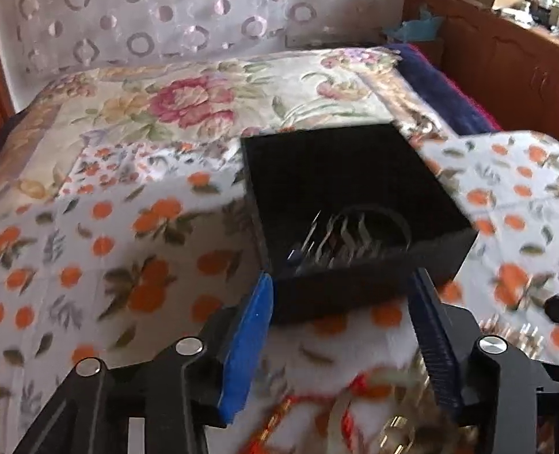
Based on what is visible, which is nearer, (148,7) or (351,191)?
(351,191)

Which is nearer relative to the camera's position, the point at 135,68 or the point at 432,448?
the point at 432,448

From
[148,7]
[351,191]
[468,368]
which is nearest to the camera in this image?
[468,368]

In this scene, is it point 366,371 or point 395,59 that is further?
point 395,59

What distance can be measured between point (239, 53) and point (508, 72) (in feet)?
4.716

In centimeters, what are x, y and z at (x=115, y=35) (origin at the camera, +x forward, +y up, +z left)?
(157.8, 98.5, 94.3)

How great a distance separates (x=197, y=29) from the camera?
1.683 metres

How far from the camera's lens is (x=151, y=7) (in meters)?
1.522

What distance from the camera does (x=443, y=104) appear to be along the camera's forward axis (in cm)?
95.7

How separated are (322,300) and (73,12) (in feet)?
6.668

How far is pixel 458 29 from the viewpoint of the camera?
55.54 inches

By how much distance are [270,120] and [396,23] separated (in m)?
1.537

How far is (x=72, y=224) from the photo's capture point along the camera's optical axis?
274mm

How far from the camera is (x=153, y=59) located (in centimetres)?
174.1

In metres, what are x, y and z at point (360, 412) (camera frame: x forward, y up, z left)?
(0.173, -0.103, -0.040)

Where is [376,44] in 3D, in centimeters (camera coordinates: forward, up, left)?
(185.1, 108.5, -55.0)

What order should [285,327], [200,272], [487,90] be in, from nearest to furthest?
[285,327] → [200,272] → [487,90]

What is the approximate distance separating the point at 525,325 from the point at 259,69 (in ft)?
3.638

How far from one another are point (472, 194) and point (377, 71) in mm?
981

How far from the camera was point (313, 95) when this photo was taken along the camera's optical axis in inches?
38.48

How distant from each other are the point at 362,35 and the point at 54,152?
1.802 m

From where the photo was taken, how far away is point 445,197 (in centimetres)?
20.9

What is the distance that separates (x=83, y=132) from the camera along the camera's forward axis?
846 mm
